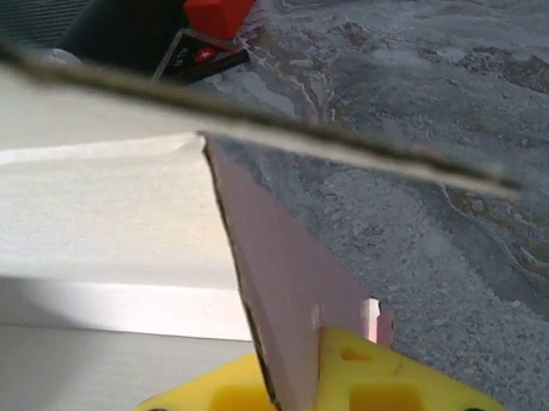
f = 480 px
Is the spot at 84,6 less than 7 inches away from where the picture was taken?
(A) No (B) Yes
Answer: A
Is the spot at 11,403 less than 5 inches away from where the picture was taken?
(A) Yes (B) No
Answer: B
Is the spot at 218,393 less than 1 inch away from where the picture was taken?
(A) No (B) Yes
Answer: A
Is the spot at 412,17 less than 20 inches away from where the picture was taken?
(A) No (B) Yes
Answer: B
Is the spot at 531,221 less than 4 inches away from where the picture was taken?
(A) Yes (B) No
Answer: B
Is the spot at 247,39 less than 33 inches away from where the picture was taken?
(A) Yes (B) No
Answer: A
